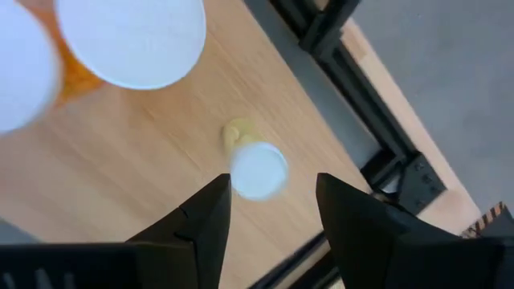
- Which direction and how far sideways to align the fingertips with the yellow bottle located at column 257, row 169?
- My estimate is 0.9 cm to the left.
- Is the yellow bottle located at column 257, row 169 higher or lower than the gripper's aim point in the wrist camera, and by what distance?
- Move 0.5 cm up.
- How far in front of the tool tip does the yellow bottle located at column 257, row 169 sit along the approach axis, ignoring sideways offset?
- About 0.7 cm, forward only.
